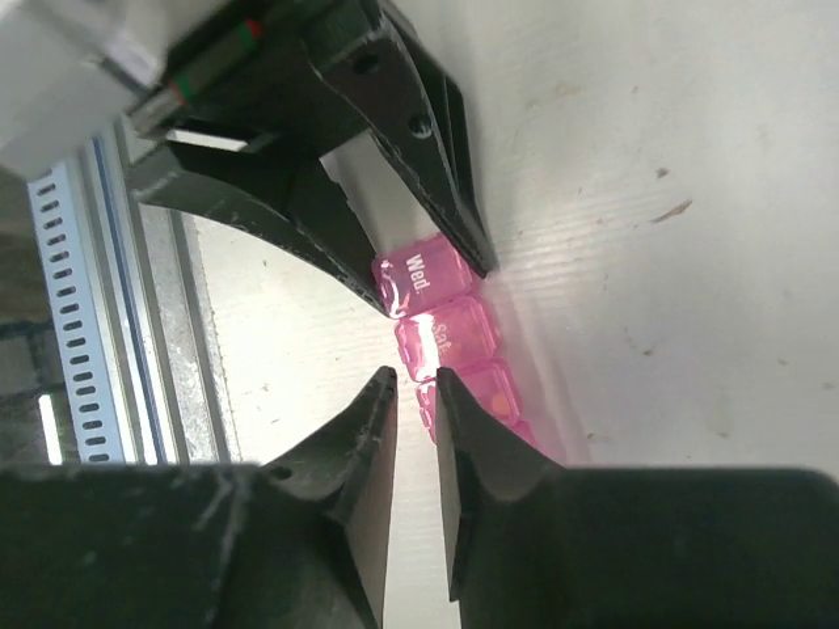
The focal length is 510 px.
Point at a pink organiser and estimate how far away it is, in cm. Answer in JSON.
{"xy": [490, 383], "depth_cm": 21.0}
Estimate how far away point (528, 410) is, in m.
0.226
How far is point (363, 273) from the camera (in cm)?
21.6
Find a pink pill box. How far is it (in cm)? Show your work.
Position in the image: (426, 274)
Endpoints: (380, 293), (462, 260)
Span in the image = √((462 - 380)² + (293 - 260)²) = 88 px
True span ≈ 3.8 cm
Depth = focal length · true span / span in the image = 510 · 3.8 / 88 = 22.0 cm
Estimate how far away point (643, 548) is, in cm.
3.1
